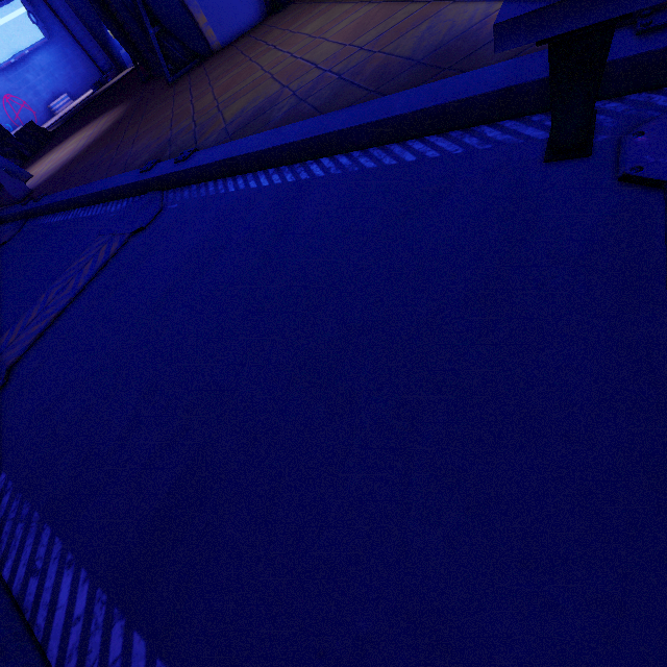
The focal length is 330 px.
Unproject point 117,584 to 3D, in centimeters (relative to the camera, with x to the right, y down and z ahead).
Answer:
(-86, 100, 133)

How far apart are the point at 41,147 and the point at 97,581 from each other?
2087cm

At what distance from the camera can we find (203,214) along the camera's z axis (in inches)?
124

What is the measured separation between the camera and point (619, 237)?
129 cm

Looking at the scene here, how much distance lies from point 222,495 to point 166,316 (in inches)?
57.6

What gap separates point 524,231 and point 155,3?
1098 cm

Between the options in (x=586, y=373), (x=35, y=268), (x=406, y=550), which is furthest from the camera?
(x=35, y=268)

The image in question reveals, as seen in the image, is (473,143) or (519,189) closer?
(519,189)

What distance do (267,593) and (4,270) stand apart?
21.5 ft

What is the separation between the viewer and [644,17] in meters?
1.74

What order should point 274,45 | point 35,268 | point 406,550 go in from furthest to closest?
point 274,45 → point 35,268 → point 406,550

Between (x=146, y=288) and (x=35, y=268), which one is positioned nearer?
(x=146, y=288)

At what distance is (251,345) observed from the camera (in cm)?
181

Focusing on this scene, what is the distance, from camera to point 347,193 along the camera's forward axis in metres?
2.30

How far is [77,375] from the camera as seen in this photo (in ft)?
7.85

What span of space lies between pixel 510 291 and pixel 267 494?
4.12 feet

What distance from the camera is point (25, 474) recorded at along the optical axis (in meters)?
1.98

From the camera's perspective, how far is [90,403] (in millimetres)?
2125

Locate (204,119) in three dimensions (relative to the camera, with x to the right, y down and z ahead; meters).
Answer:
(-1.89, -3.14, 4.89)

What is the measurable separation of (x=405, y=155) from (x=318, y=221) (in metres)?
0.75

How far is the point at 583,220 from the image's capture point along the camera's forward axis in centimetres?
140

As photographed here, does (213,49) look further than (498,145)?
Yes

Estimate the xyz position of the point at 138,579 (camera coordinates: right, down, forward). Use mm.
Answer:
(-763, 962, 1302)
